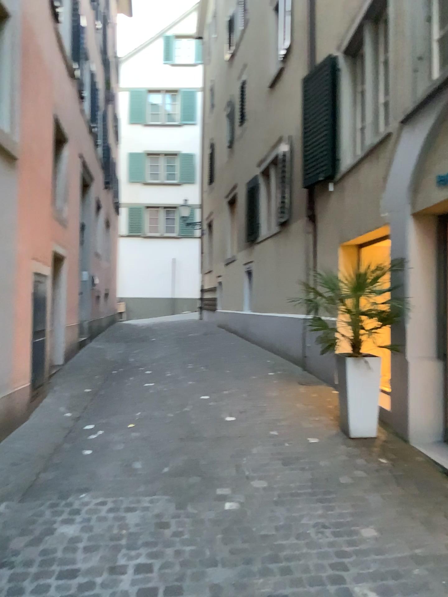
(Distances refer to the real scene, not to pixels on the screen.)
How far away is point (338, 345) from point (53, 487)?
8.40 feet

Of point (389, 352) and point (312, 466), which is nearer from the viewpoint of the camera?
point (312, 466)

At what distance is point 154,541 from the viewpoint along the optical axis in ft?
8.55

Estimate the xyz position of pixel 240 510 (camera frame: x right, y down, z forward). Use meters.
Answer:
(0.10, 1.30, 2.96)

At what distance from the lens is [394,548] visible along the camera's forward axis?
253cm

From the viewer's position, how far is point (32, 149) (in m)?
4.51

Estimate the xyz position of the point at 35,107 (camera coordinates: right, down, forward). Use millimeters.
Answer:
(-1739, -1709, 4590)

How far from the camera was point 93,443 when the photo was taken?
4098 millimetres

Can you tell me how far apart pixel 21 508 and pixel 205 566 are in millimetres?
1252

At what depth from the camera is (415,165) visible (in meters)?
4.15

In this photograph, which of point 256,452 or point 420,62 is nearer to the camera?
point 256,452

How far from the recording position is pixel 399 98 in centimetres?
437

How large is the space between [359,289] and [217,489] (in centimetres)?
203

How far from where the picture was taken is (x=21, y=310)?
431cm

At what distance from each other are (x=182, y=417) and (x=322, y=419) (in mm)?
1355

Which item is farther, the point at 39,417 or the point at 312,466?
the point at 39,417

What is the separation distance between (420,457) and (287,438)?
3.49 feet

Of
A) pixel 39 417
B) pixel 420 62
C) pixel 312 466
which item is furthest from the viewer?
pixel 39 417

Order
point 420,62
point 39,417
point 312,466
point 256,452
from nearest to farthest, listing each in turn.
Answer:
point 312,466 → point 256,452 → point 420,62 → point 39,417

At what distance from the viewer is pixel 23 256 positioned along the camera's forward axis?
4.30 meters

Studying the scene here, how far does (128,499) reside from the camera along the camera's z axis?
3.11m

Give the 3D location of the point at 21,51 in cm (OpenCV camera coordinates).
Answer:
(-172, -205, 423)

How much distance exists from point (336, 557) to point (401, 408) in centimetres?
216
